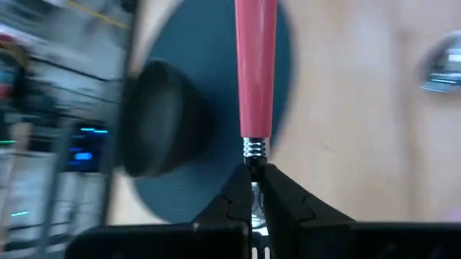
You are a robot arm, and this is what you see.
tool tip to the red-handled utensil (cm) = 4.9
